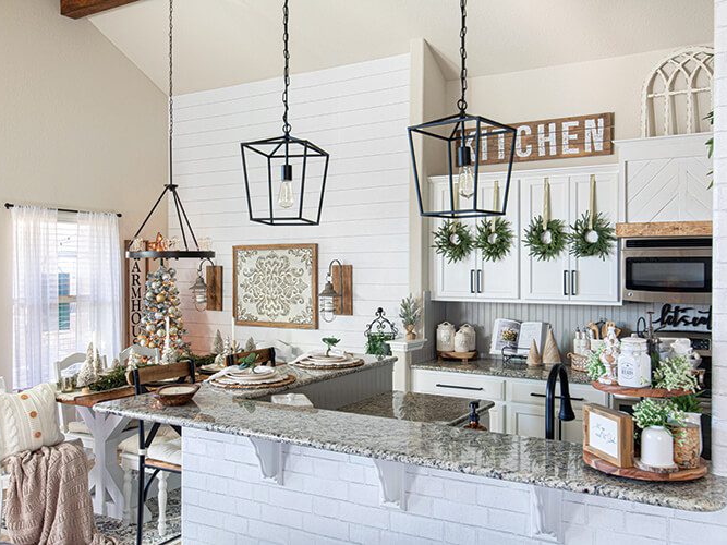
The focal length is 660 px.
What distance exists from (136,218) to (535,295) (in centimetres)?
393

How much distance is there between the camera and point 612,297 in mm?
4586

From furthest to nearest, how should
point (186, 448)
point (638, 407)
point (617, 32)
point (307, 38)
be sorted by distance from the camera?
point (307, 38), point (617, 32), point (186, 448), point (638, 407)

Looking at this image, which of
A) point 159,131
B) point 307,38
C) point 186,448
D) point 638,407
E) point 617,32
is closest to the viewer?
point 638,407

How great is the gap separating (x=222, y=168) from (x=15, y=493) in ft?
12.1

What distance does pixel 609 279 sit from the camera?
15.1ft

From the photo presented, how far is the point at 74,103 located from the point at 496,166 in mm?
3775

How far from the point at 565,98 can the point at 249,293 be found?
332cm

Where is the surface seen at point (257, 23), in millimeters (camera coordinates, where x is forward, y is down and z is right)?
(5513, -2088, -887)

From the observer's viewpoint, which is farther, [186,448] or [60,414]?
[60,414]

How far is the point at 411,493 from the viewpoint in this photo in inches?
88.7

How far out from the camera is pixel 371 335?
17.5ft

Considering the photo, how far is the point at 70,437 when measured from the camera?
496 cm

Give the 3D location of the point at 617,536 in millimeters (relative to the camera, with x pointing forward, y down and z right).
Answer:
(1935, 777, 746)

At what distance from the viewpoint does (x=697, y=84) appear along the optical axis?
14.9 feet

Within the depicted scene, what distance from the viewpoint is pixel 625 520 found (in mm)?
1924

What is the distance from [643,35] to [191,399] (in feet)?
13.0

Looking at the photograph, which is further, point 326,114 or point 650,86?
point 326,114

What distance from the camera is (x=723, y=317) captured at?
69.0 inches

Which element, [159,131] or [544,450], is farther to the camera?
[159,131]

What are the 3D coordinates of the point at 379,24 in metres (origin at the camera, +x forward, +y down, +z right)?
(5.13, -1.93, 0.13)

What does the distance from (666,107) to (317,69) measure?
2.88 m

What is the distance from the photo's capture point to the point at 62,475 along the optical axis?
12.2 feet
